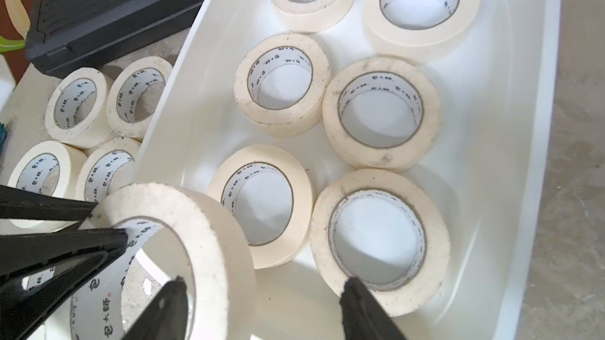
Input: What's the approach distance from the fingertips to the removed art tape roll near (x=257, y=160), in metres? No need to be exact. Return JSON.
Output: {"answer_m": 0.21}
